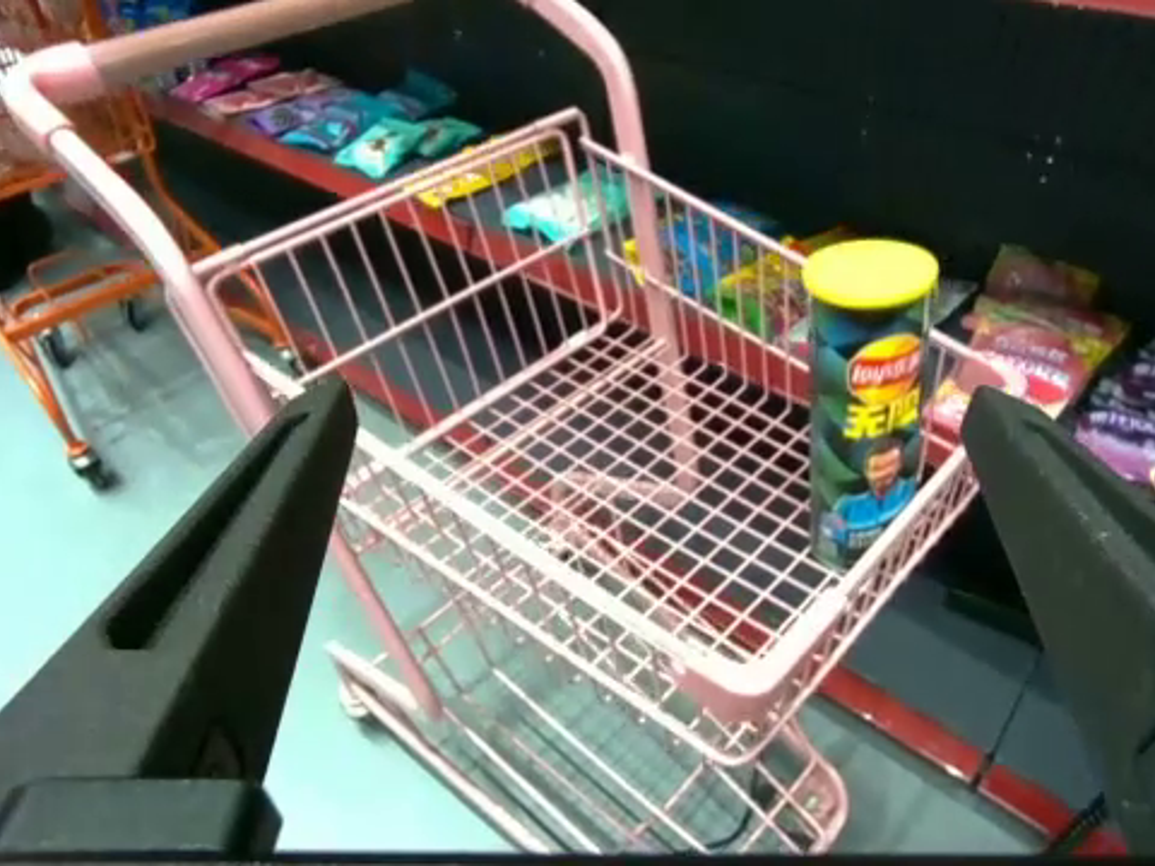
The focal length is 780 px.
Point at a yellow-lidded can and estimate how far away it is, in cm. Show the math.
Location: (872, 277)
Edges: (812, 402), (920, 402)
Apparent span = 920 - 812 = 108 px
Actual span ≈ 6.1 cm
Depth = focal length · actual span / apparent span = 780 · 6.1 / 108 = 44.1 cm
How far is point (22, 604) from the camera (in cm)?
135.2
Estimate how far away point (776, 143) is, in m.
1.035
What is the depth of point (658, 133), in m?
1.137
